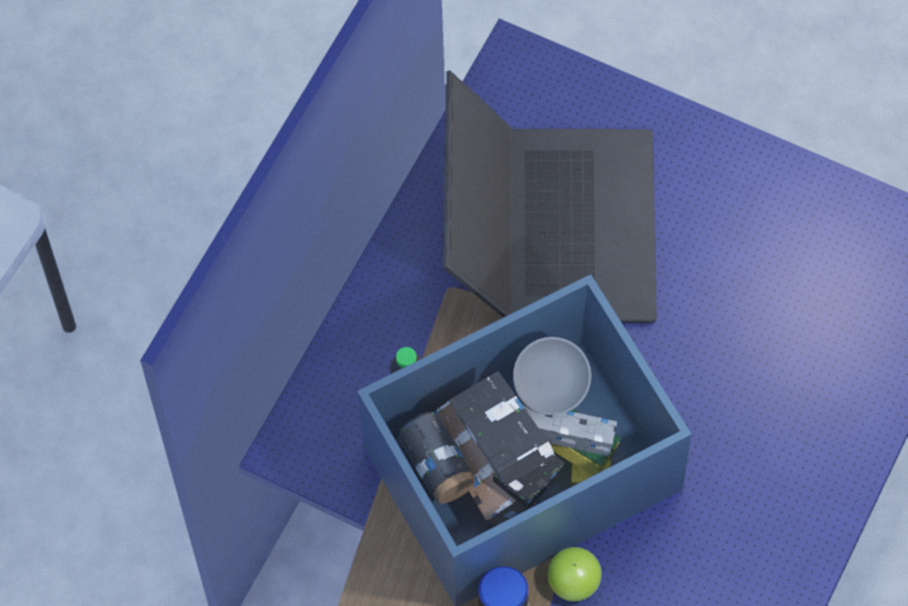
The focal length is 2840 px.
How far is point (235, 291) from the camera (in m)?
4.42
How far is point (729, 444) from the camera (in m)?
4.42
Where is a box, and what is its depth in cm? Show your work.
Position in the image: (502, 428)
Edges: (478, 444), (526, 411)
Size in the image = √((526 - 478)² + (444 - 411)²) = 58 px
Actual size ≈ 8.7 cm
Depth = focal length × actual size / size in the image = 2840 × 8.7 / 58 = 426.0 cm
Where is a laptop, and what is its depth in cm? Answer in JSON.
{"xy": [547, 209], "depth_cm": 458.9}
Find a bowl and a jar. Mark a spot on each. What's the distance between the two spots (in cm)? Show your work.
Bowl: at (551, 376), depth ≈ 431.6 cm
Jar: at (436, 456), depth ≈ 427.3 cm
Gap across the image ≈ 21.2 cm
Depth gap = 431.6 - 427.3 = 4.3 cm
Straight-line distance = √(gap across the image² + depth gap²) = √(21.2² + 4.3²) = 21.6 cm
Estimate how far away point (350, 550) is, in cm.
534.0
